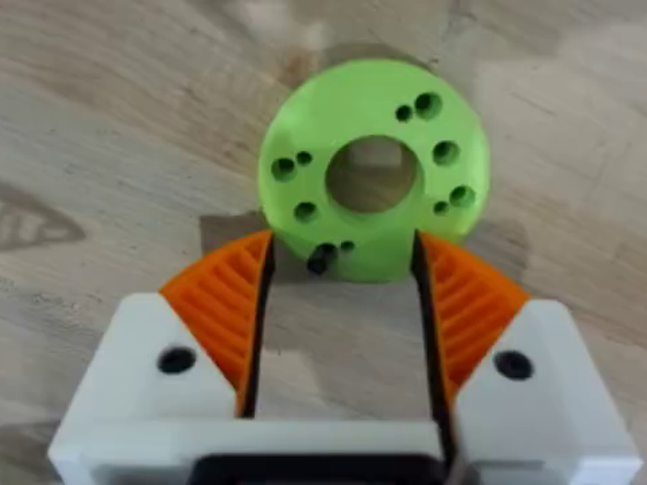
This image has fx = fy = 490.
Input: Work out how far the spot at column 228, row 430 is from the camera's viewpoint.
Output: 9.9 cm.
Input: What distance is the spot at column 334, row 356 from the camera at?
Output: I'd estimate 24.7 cm.
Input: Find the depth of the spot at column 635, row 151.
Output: Close to 20.5 cm.
